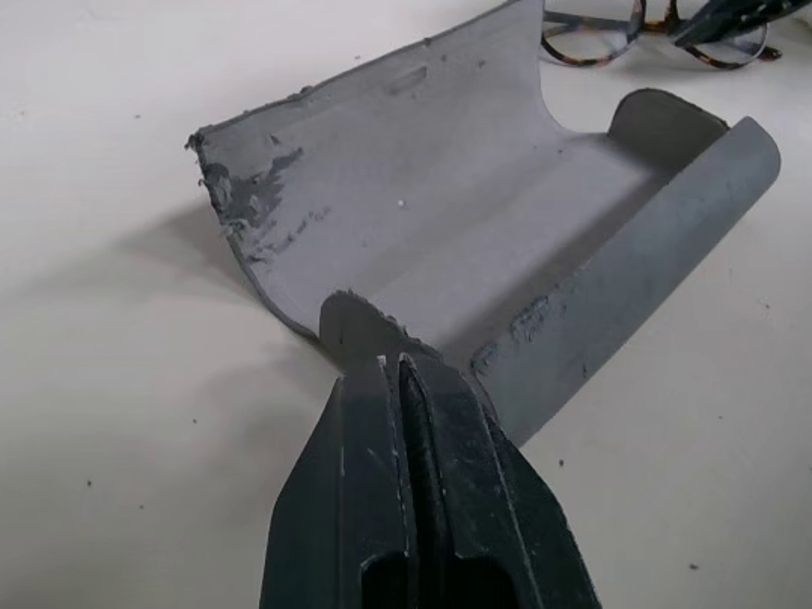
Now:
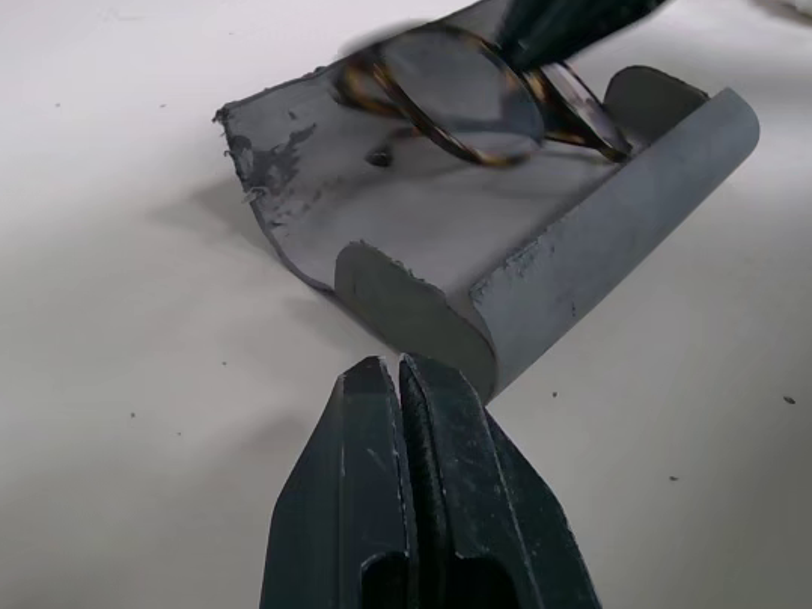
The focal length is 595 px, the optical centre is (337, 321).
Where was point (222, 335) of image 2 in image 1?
[192, 388]
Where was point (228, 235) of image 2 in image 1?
[203, 269]
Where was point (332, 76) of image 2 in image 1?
[319, 97]
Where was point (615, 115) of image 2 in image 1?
[625, 144]
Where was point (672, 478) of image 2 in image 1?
[693, 568]
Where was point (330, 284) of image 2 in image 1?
[314, 330]
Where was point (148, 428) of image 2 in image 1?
[103, 502]
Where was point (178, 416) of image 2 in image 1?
[138, 487]
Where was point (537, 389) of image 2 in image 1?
[542, 458]
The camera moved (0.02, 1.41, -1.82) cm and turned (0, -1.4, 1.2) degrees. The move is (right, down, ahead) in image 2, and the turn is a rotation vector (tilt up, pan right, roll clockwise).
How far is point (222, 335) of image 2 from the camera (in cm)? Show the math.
Same point in image 1: (192, 388)
Lens distortion: small
Without the rotation = (192, 388) rotated by (0, 1.4, -1.2) degrees = (209, 390)
Shift in y = 390 - 335 = 55 px
Pixels from centre = 390 - 321 = 69 px
Depth = (focal length × move down - pixels from centre × move ahead) / shift = (595 × 1.41 - 69 × (-1.82)) / 55 = (838.95 - (-125.58)) / 55 = 964.53 / 55 = 17.5 cm
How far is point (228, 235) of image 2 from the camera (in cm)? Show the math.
Same point in image 1: (203, 269)
Lens distortion: small
Without the rotation = (203, 269) rotated by (0, 1.4, -1.2) degrees = (217, 272)
Shift in y = 272 - 235 = 37 px
Pixels from centre = 272 - 321 = -49 px
Depth = (focal length × move down - pixels from centre × move ahead) / shift = (595 × 1.41 - (-49) × (-1.82)) / 37 = (838.95 - 89.18) / 37 = 749.77 / 37 = 20.3 cm
